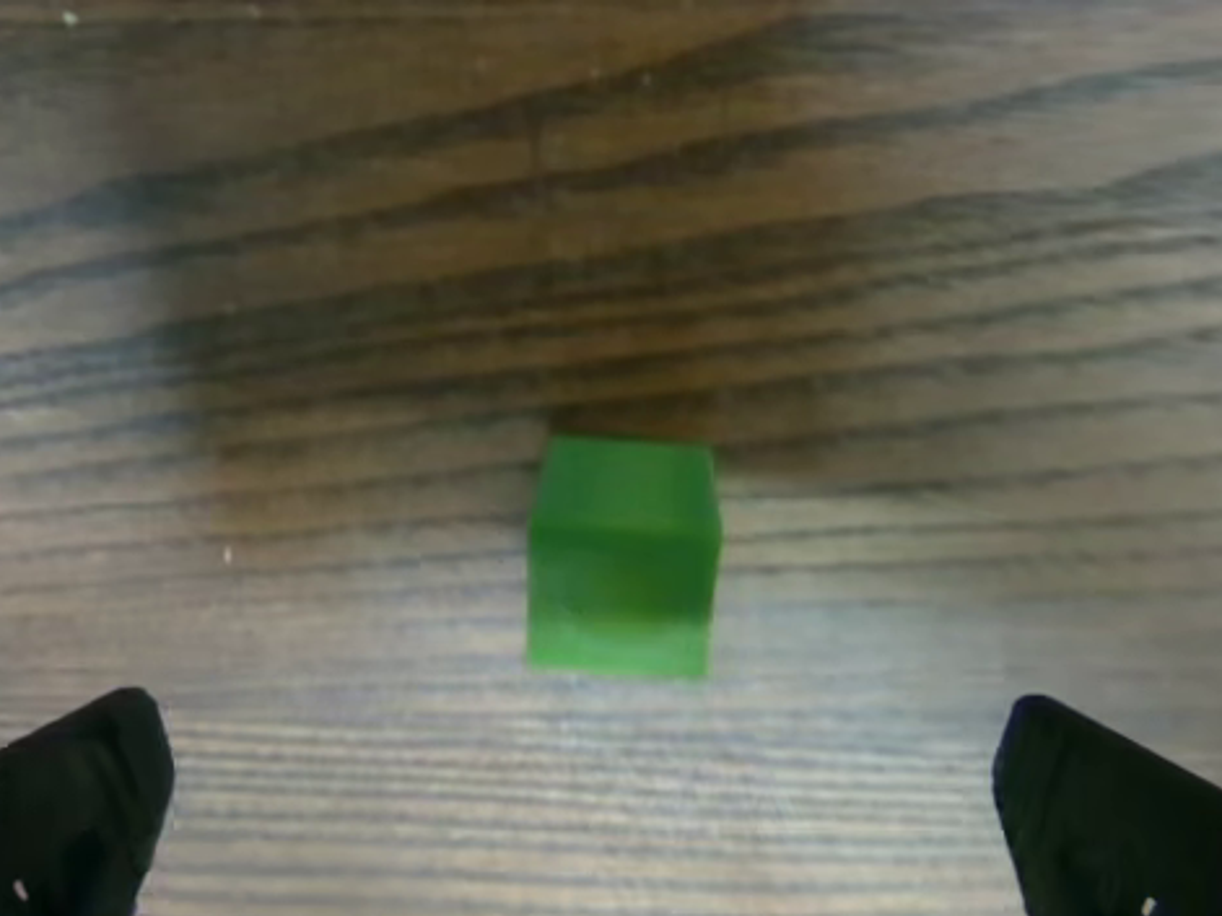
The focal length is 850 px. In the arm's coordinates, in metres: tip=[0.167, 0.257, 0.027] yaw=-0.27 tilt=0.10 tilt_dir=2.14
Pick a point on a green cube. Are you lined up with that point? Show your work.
Green cube: pixel (626, 520)
Spot straight below the gripper: (601, 633)
Offset right in the picture ≈ 0.003 m
Offset up in the picture ≈ 0.016 m
Picture right, in the arm's axes = (cos(yaw), sin(yaw)) = (cos(-0.27), sin(-0.27)) = (0.964, -0.267)
Picture up, in the arm's axes = (-sin(yaw), cos(yaw)) = (0.267, 0.964)
Move = offset right · picture right + offset up · picture up = 0.003 · (0.964, -0.267) + 0.016 · (0.267, 0.964) = (0.007, 0.015) m
Target = tip + move = (0.167, 0.257) + (0.007, 0.015) = (0.174, 0.272) m
Length of the move = √(0.007² + 0.015²) = 0.017 m
Lined up (within 0.02 m)? 0.017 < 0.02, so yes
